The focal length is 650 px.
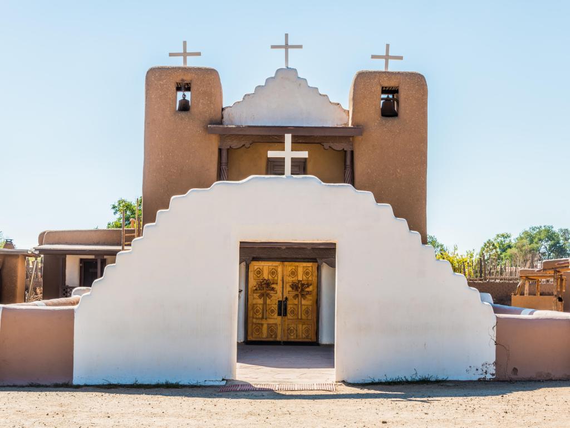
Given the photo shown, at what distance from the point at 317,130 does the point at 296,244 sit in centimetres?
497

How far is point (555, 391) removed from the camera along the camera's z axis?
10.4 metres

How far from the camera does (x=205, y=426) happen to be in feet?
26.1

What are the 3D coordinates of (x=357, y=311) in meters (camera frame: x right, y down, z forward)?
(1.26, 1.68, 11.23)

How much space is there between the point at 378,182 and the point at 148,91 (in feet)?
20.1

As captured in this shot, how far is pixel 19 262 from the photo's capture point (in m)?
19.6

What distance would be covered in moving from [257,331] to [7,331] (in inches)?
281

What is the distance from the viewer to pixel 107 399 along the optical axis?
9680 mm

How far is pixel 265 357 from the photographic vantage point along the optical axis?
14422 millimetres

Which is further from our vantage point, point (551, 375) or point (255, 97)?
point (255, 97)

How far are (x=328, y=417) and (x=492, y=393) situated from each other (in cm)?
313

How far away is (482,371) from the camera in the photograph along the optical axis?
37.4ft

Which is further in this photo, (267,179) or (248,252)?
(248,252)

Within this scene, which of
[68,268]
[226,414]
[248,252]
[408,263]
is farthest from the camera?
[68,268]

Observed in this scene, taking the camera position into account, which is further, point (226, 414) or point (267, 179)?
point (267, 179)

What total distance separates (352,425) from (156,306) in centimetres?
451

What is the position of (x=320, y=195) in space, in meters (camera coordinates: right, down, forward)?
(0.63, -0.33, 11.39)

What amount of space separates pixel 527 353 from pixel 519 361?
0.66 feet

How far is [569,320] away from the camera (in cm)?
1154

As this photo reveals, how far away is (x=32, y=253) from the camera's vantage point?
64.5 feet

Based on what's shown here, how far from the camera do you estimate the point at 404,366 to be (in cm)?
1126

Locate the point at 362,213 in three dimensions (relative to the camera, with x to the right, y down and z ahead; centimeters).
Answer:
(136, 0, 1139)

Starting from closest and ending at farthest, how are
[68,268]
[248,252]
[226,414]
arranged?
[226,414], [248,252], [68,268]
